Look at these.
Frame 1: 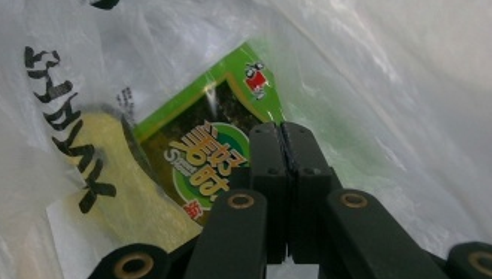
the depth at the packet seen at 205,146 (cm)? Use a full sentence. In camera coordinates, the packet seen at 205,146 has a depth of 20.5 cm.
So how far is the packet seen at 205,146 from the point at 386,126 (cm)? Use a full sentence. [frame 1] In the real scene, the packet seen at 205,146 and the point at 386,126 are separated by 11.0 cm, point to point.
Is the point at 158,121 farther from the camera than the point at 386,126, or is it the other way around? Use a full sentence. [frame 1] Of the point at 158,121 and the point at 386,126, the one with the larger depth is the point at 158,121.
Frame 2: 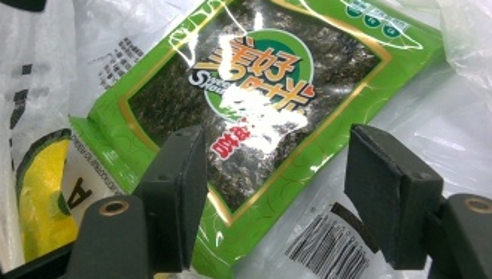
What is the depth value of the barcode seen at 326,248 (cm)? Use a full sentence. The distance between the lens and the barcode seen at 326,248 is 12.4 cm.
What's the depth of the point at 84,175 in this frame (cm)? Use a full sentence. The point at 84,175 has a depth from the camera of 15.3 cm.
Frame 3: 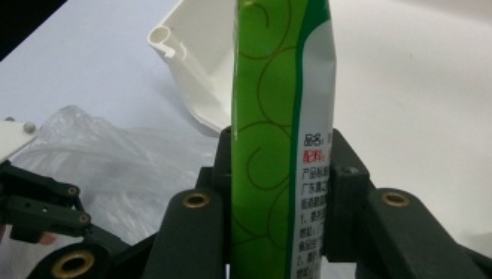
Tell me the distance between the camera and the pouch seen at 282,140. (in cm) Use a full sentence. Judging by eye, the pouch seen at 282,140 is 7.0 cm from the camera.
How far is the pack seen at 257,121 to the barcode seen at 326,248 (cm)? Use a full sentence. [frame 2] The 3D distance between the pack seen at 257,121 and the barcode seen at 326,248 comes to 5.8 cm.
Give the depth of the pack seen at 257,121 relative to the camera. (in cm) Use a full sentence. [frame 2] The pack seen at 257,121 sits 13.9 cm from the camera.
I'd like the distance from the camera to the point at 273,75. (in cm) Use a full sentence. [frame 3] The point at 273,75 appears at a camera distance of 6.7 cm.
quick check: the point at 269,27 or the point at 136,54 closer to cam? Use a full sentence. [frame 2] Of the point at 269,27 and the point at 136,54, nearest the camera position is the point at 269,27.
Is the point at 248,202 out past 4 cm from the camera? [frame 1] Yes.
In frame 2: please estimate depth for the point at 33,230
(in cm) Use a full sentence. Relative to the camera, the point at 33,230 sits at a depth of 13.2 cm.
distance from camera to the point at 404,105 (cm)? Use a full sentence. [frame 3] The camera is separated from the point at 404,105 by 25.1 cm.
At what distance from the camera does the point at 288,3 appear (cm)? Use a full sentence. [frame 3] From the lens, the point at 288,3 is about 6.3 cm away.
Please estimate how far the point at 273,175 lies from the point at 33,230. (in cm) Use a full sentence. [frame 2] Between the point at 273,175 and the point at 33,230, the distance is 9.8 cm.
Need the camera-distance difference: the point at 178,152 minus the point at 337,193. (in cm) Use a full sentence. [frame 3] The camera's distance to the point at 178,152 is greater than its distance to the point at 337,193 by 20.7 cm.
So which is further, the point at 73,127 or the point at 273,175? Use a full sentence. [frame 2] Of the point at 73,127 and the point at 273,175, the one with the larger depth is the point at 73,127.
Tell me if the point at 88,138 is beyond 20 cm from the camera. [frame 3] Yes.
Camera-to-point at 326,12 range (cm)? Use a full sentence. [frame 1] The scene depth at the point at 326,12 is 22.2 cm.
